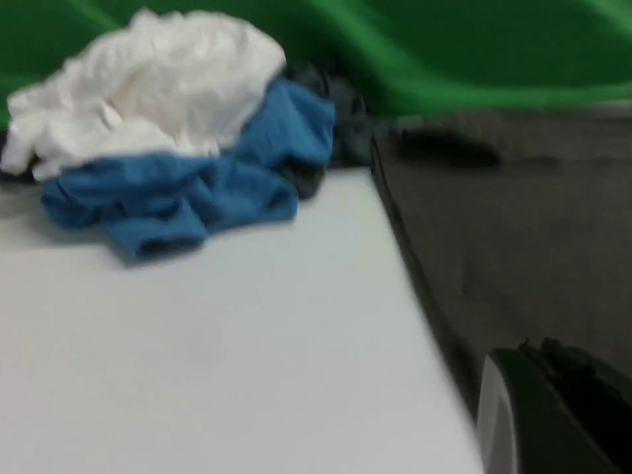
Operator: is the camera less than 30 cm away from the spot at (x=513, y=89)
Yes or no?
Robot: no
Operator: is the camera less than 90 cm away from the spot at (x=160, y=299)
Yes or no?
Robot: yes
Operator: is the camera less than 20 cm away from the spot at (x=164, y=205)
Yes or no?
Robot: no
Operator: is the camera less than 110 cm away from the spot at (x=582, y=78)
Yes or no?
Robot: yes
